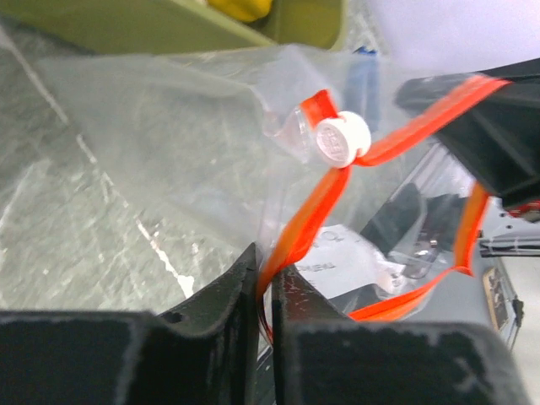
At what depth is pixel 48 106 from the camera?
348 millimetres

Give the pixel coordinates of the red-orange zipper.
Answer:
[309, 215]

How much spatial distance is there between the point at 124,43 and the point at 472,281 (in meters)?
0.826

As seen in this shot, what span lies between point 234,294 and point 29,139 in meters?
0.332

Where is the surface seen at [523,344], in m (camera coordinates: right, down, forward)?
(0.749, 0.420, 1.037)

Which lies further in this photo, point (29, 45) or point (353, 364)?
point (29, 45)

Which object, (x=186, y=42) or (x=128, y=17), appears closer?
(x=128, y=17)

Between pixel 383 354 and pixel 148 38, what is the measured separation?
13.54 inches

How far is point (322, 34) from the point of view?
378mm

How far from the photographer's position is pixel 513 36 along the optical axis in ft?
2.028

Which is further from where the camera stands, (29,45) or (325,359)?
(29,45)

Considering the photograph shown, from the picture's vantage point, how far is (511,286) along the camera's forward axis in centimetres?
94.6

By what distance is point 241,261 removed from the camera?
11.7cm

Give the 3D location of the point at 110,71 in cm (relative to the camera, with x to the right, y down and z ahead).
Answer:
(-16.7, -13.7, 38.4)

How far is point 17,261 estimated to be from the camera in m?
0.317

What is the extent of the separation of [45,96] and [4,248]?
144 mm

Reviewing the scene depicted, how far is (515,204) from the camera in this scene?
0.191 meters

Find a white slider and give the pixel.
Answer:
(341,139)

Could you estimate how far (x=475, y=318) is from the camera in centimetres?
79.3
